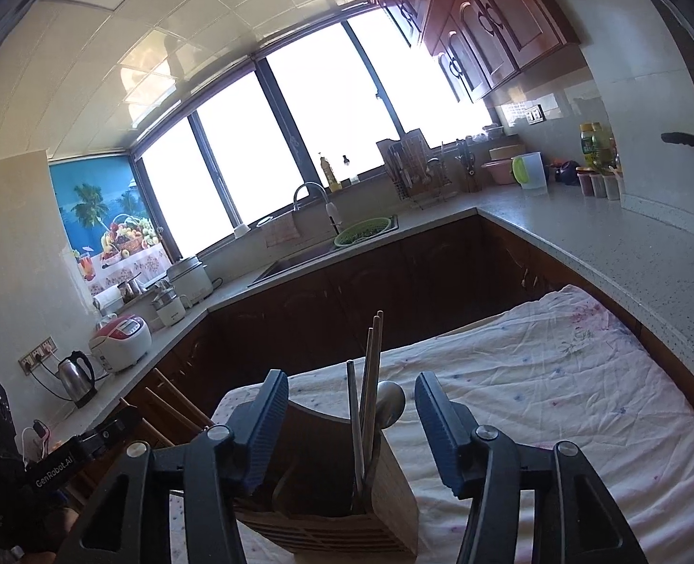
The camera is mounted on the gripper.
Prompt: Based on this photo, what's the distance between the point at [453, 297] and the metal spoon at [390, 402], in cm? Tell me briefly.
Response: The point at [453, 297] and the metal spoon at [390, 402] are 116.2 cm apart.

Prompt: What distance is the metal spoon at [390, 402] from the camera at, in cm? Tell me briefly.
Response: Relative to the camera, the metal spoon at [390, 402] sits at a depth of 19.0 cm.

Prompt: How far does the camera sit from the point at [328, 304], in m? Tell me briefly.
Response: The range from the camera to the point at [328, 304] is 1.363 m.

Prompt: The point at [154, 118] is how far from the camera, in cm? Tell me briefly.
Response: The estimated depth of the point at [154, 118] from the camera is 175.1 cm.

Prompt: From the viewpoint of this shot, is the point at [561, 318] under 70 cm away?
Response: Yes.

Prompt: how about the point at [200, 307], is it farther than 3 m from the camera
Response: No.

